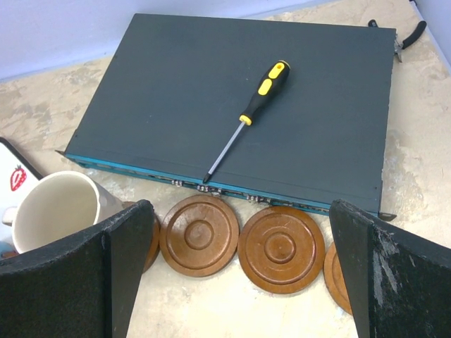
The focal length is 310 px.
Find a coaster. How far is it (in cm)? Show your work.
Position in the image: (281, 239)
Edges: (281, 206), (281, 293)
Size in the image = 293 − 206 = 87 px
Real size ≈ 10.6 cm
Distance = focal length × real size / size in the image = 310 × 10.6 / 87 = 37.8 cm
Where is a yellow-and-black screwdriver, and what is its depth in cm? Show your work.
Position in the image: (273, 80)
Edges: (204, 183), (285, 62)
Size in the image = √((285 − 204)² + (183 − 62)²) = 146 px
Real size ≈ 19.7 cm
Distance = focal length × real size / size in the image = 310 × 19.7 / 146 = 41.8 cm
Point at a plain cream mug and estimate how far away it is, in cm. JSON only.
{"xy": [68, 203], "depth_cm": 33.6}
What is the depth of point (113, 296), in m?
0.104
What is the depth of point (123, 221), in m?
0.113
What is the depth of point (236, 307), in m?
0.375
